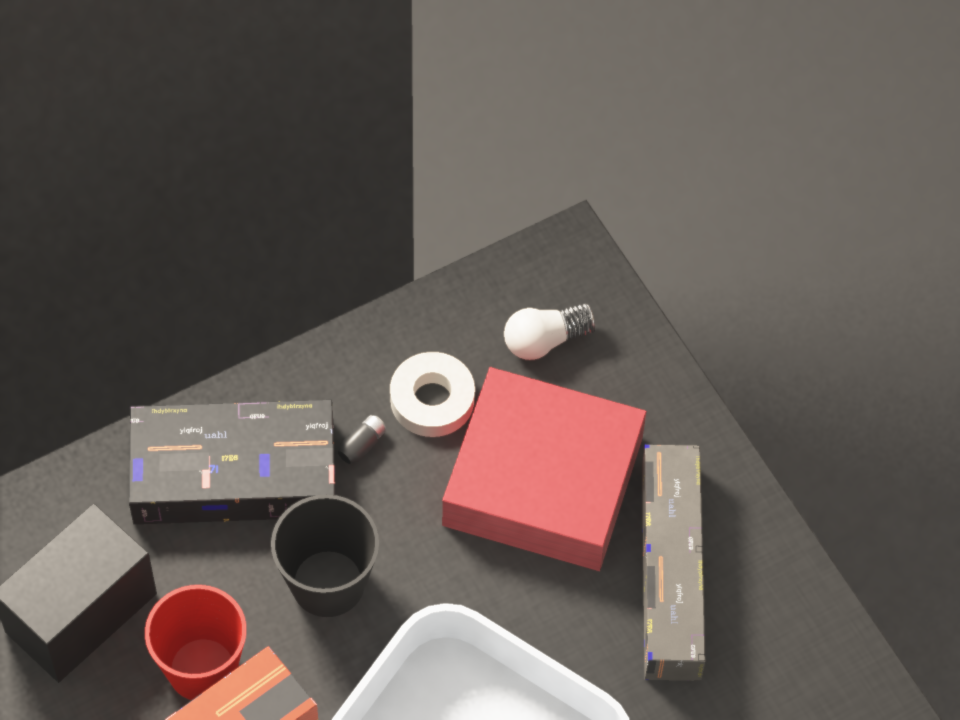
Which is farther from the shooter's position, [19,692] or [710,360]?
[710,360]

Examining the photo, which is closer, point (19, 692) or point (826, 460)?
point (19, 692)

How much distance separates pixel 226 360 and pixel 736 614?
97.0 centimetres

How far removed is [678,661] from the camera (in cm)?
215.9

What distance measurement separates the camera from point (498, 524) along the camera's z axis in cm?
222.0

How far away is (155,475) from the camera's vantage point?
87.73 inches

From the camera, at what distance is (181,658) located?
7.187 feet

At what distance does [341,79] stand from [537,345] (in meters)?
0.513

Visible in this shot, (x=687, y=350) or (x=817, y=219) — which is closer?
(x=687, y=350)

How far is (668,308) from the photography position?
3.250 meters

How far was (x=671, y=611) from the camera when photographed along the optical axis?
7.146 feet

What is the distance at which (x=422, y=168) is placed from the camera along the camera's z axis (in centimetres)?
334.0

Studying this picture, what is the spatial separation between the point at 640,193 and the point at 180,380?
0.642 meters

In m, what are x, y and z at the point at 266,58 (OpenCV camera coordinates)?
(-0.201, -0.283, 2.607)

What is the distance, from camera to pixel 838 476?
3.147 m

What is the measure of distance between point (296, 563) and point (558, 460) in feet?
0.741

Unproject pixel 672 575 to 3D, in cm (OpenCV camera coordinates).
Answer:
(15.2, 17.0, 219.3)
